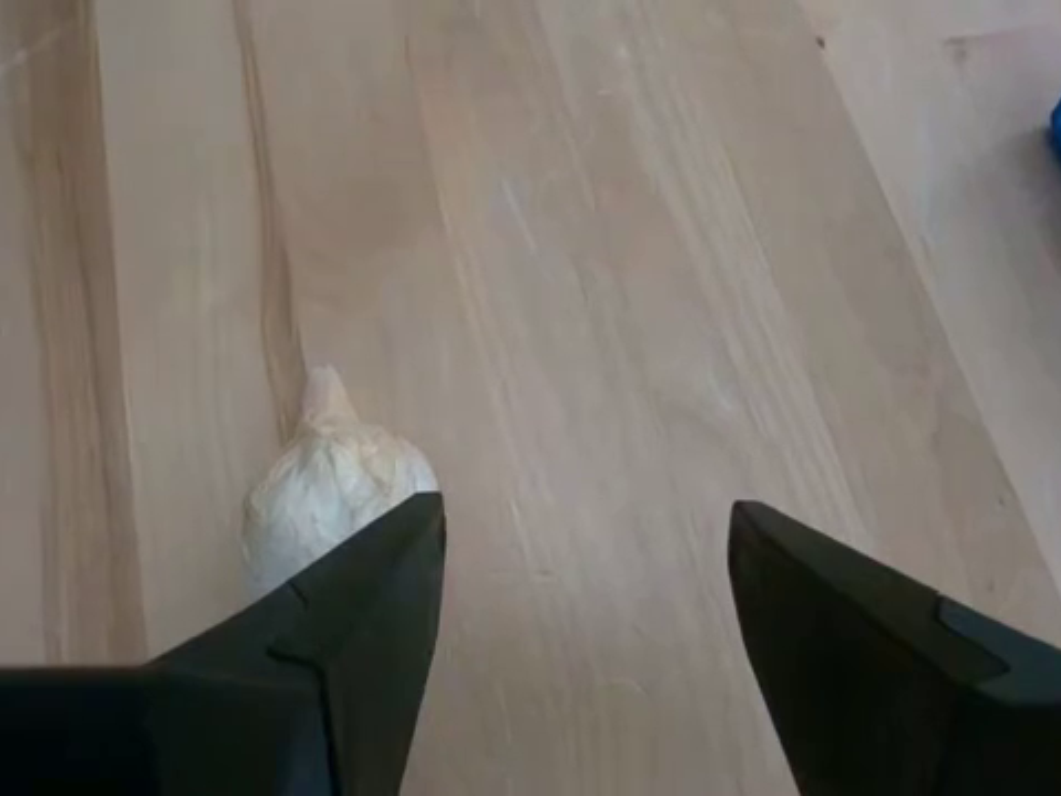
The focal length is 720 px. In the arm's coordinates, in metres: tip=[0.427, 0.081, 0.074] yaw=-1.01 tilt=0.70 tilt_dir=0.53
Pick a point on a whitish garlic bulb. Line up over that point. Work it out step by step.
Whitish garlic bulb: at (330, 480)
Where the gripper would land: (562, 578)
Gap right in the image ≈ -0.050 m
Gap up in the image ≈ 0.015 m
Image right, in the arm's axes = (cos(yaw), sin(yaw)) = (cos(-1.01), sin(-1.01)) = (0.532, -0.847)
Image up, in the arm's axes = (-sin(yaw), cos(yaw)) = (0.847, 0.532)
Move = gap right · image right + gap up · image up = -0.050 · (0.532, -0.847) + 0.015 · (0.847, 0.532) = (-0.014, 0.050) m
New position = tip + move = (0.427, 0.081) + (-0.014, 0.050) = (0.413, 0.131) m
Length of the move = √((-0.014)² + 0.050²) = 0.052 m
Lined up to begin with (within 0.02 m)? 0.052 ≥ 0.02, so no
